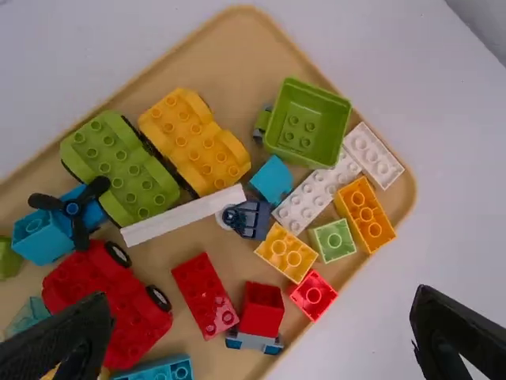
If a tape measure were stretched from the white block at pixel x=195, y=210 to the orange block at pixel x=356, y=201, which way would it unroll in the image, left or right?
[a] right [b] left
=> a
To set a cup at the far right of the pair in the image, next to which object should it go, the red block at pixel x=198, y=280 or the orange block at pixel x=356, y=201?
[a] the red block [b] the orange block
=> b
Were the photo printed and hung upside down on a wall, which of the white block at pixel x=195, y=210 or the red block at pixel x=198, y=280 would be seen nearer the floor?
[a] the red block [b] the white block
=> b
